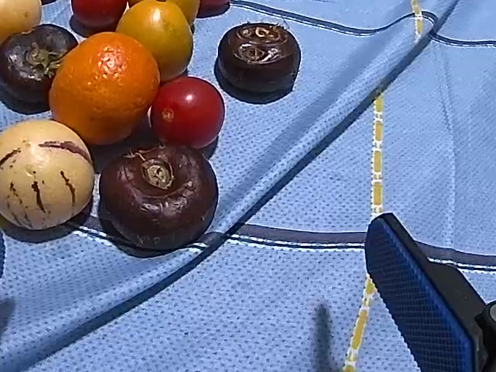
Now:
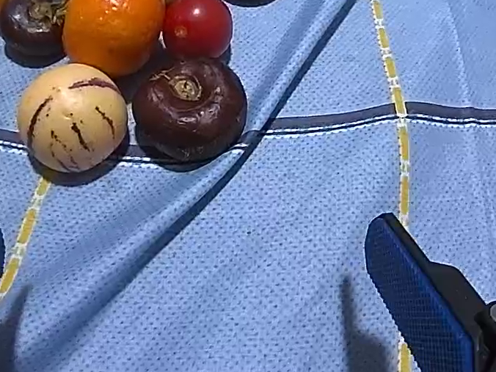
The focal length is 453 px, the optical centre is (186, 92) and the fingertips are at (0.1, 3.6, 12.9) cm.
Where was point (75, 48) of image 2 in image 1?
[58, 105]
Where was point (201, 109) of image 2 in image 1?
[166, 200]
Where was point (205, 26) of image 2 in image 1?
[194, 114]
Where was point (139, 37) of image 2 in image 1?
[124, 110]
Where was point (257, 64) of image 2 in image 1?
[240, 164]
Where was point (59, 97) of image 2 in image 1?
[26, 151]
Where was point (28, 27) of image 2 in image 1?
[21, 71]
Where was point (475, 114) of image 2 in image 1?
[454, 257]
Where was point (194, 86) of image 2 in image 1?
[166, 174]
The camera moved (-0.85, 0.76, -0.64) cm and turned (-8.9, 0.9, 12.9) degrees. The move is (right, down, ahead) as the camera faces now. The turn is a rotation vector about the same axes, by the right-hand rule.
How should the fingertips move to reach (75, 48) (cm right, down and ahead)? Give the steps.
Match in image 1: (58, 105)
Lens distortion: small
Corrected for the turn = (58, 105) rotated by (8.9, -0.9, -12.9) degrees = (48, 64)
Shift in x = 48 − 75 = -27 px
Pixels from centre = 48 − 186 = -138 px
Depth = (focal length × move right − pixels from centre × move ahead) / shift = (453 × (-0.85) − (-138) × (-0.64)) / (-27) = (-385.05 − 88.32) / (-27) = -473.37 / (-27) = 17.5 cm
Right of the camera ≈ -4.4 cm
Down from the camera ≈ -1.8 cm
Offset = (right, down, depth) − fingertips = (-4.4, -1.8, 17.5) − (0.1, 3.6, 12.9) = (-4.5, -5.4, 4.6) cm
Between the fingers? no
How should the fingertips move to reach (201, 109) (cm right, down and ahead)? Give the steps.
Match in image 1: (166, 200)
Lens distortion: small
Corrected for the turn = (166, 200) rotated by (8.9, -0.9, -12.9) degrees = (176, 131)
Shift in x = 176 − 201 = -25 px
Pixels from centre = 176 − 186 = -10 px
Depth = (focal length × move right − pixels from centre × move ahead) / shift = (453 × (-0.85) − (-10) × (-0.64)) / (-25) = (-385.05 − 6.4) / (-25) = -391.45 / (-25) = 15.7 cm
Right of the camera = (x − centre x) × depth / focal length = (201 − 186) × 15.7 / 453 = 0.5 cm
Down from the camera = (y − centre y) × depth / focal length = (109 − 92) × 15.7 / 453 = 0.6 cm
Offset = (right, down, depth) − fingertips = (0.5, 0.6, 15.7) − (0.1, 3.6, 12.9) = (0.4, -3.0, 2.8) cm
Between the fingers? no
